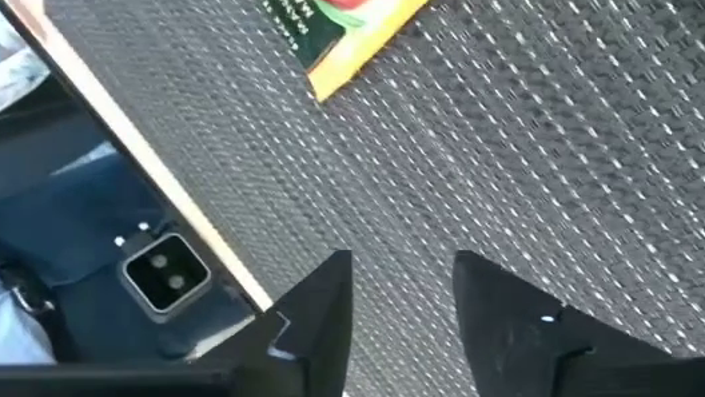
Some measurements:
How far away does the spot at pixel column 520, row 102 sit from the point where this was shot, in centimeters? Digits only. 11.9
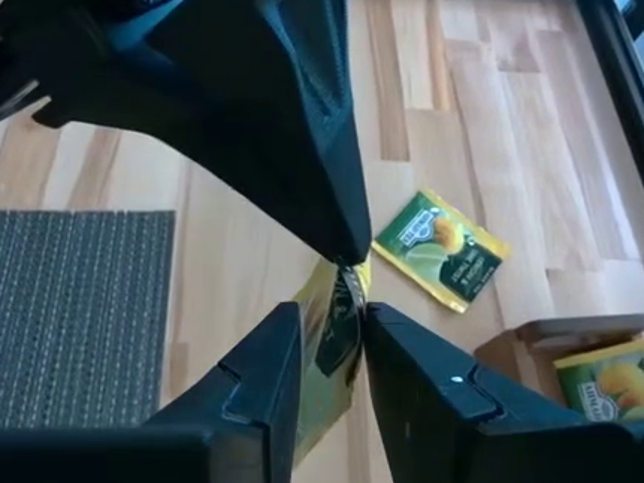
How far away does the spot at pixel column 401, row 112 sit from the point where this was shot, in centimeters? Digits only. 39.8
